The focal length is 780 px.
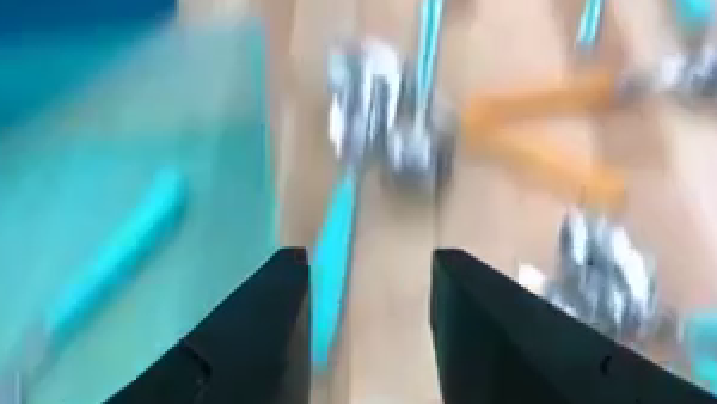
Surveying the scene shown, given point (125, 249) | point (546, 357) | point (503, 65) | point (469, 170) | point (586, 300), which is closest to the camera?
point (546, 357)

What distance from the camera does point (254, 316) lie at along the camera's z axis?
82mm

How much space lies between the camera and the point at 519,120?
46.7cm

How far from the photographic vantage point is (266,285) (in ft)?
0.30

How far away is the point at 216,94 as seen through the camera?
468mm

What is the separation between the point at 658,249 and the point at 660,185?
0.04 m

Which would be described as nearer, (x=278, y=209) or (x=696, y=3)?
(x=278, y=209)

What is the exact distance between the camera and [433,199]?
0.43m

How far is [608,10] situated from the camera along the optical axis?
1.744 ft

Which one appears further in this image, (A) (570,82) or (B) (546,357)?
(A) (570,82)

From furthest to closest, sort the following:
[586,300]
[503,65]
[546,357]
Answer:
1. [503,65]
2. [586,300]
3. [546,357]

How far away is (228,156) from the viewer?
457mm

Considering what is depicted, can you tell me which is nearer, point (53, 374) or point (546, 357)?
point (546, 357)

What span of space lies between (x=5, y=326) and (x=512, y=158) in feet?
0.94

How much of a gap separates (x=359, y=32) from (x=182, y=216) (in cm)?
19.1

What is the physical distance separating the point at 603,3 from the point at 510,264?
0.779 feet

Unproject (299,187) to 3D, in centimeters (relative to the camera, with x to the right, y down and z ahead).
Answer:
(-3.4, -0.9, 44.1)

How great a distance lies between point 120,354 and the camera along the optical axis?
14.58 inches

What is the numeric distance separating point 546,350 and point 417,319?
0.30m

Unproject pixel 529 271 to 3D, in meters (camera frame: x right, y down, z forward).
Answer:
(0.083, 0.033, 0.393)

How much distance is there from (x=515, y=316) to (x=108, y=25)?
48.7 centimetres

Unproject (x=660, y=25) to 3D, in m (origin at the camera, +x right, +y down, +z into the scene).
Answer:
(0.198, -0.117, 0.519)

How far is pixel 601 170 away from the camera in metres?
0.44
